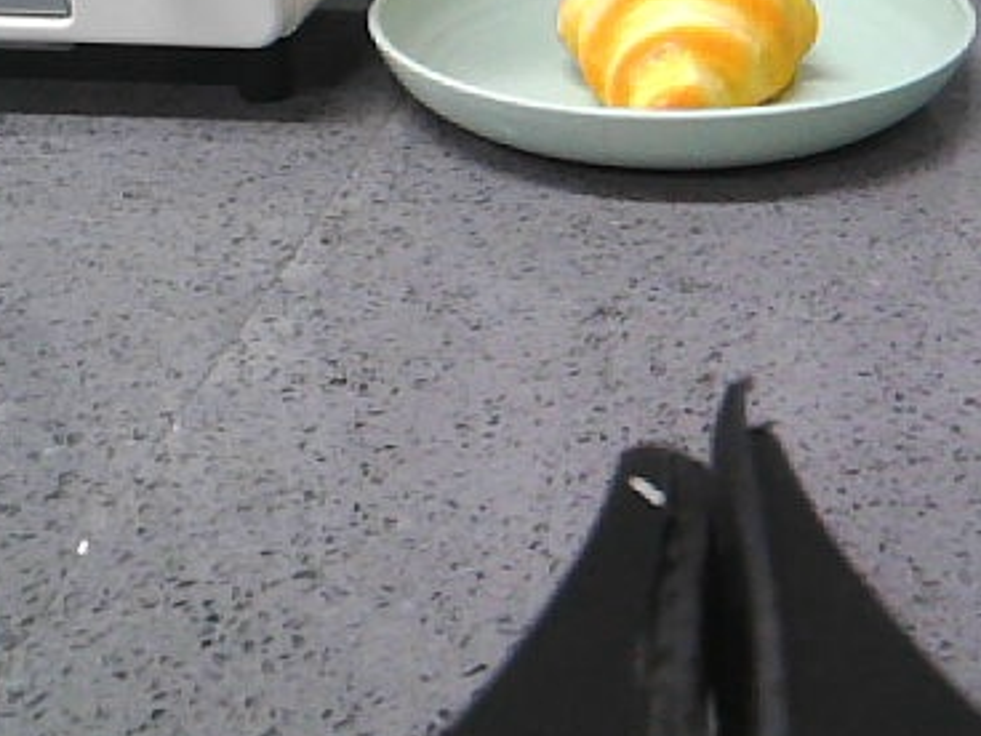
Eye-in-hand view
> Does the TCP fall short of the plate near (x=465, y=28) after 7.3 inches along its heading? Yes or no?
yes
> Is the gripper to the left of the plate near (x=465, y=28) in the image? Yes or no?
no
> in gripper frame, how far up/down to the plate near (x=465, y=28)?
1.5 inches down
